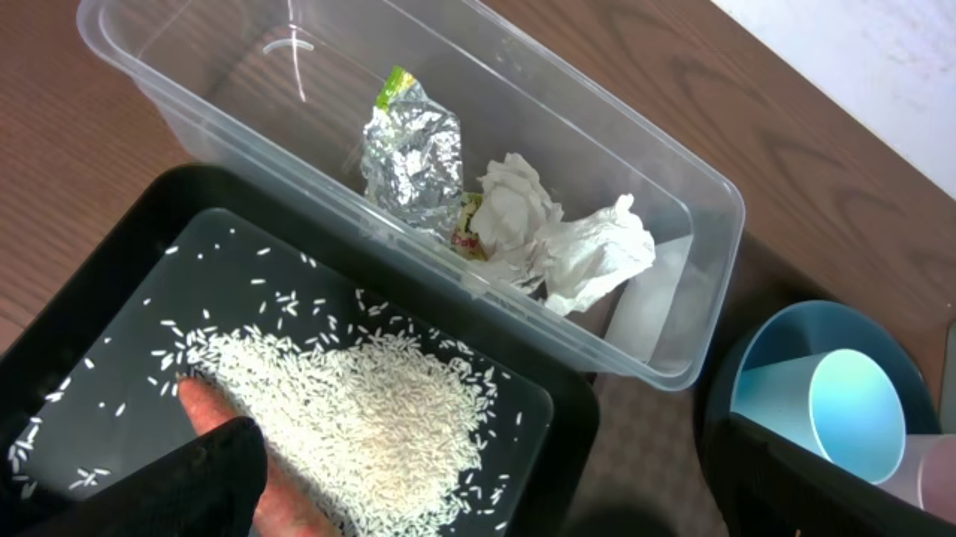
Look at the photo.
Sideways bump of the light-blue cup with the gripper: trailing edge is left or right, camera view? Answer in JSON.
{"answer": "left"}
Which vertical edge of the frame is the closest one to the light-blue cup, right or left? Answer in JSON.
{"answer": "right"}
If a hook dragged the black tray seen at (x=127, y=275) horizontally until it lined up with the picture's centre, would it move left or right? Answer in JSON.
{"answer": "right"}
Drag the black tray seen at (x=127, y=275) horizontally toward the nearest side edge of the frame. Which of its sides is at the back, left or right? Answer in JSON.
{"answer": "right"}
